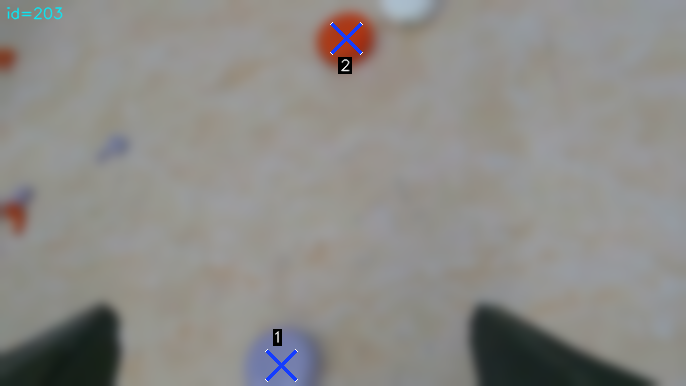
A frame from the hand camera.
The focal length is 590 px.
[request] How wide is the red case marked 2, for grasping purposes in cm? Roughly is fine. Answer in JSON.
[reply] {"answer_cm": 5}
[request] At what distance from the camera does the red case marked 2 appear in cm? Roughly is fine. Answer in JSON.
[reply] {"answer_cm": 49}
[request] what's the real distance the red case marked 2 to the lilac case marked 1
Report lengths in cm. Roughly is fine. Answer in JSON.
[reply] {"answer_cm": 27}
